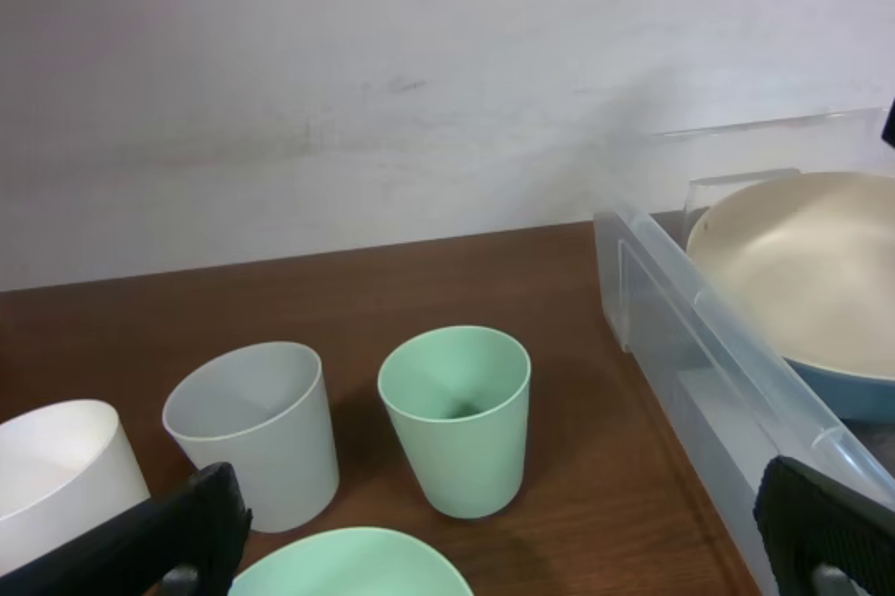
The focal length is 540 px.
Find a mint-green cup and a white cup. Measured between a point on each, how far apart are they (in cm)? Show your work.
Mint-green cup: at (456, 373), depth ≈ 31.4 cm
White cup: at (246, 411), depth ≈ 31.1 cm
Offset across the image ≈ 12.4 cm
Depth offset = 31.4 - 31.1 = 0.3 cm
Distance = √(offset across the image² + depth offset²) = √(12.4² + 0.3²) = 12.4 cm
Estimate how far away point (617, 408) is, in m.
0.357
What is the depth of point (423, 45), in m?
0.533
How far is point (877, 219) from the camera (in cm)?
39.4
